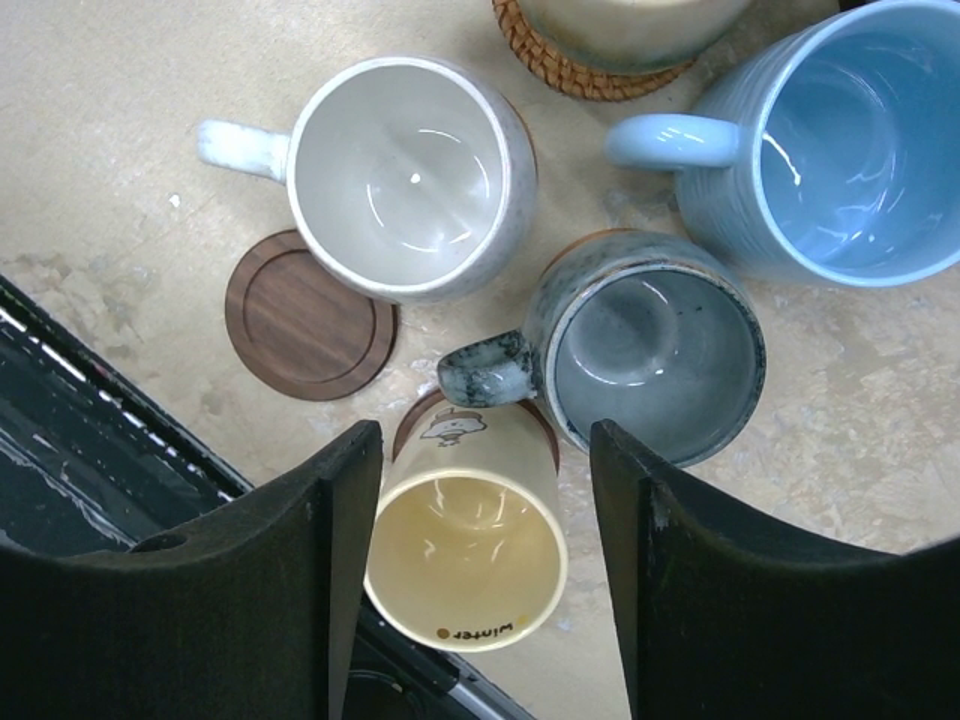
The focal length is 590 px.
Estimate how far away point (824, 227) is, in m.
0.273
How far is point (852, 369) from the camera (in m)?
0.304
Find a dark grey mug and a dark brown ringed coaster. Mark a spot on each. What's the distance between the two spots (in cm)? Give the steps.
Dark grey mug: at (641, 336), depth ≈ 29.0 cm
Dark brown ringed coaster: at (315, 338), depth ≈ 30.5 cm
Gap across the image ≈ 16.5 cm
Depth gap = 30.5 − 29.0 = 1.5 cm
Straight-line distance = √(gap across the image² + depth gap²) = √(16.5² + 1.5²) = 16.6 cm
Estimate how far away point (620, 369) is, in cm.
29.5
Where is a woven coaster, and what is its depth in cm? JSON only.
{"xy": [572, 78], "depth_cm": 26.9}
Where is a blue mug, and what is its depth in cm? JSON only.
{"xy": [815, 158], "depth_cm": 26.8}
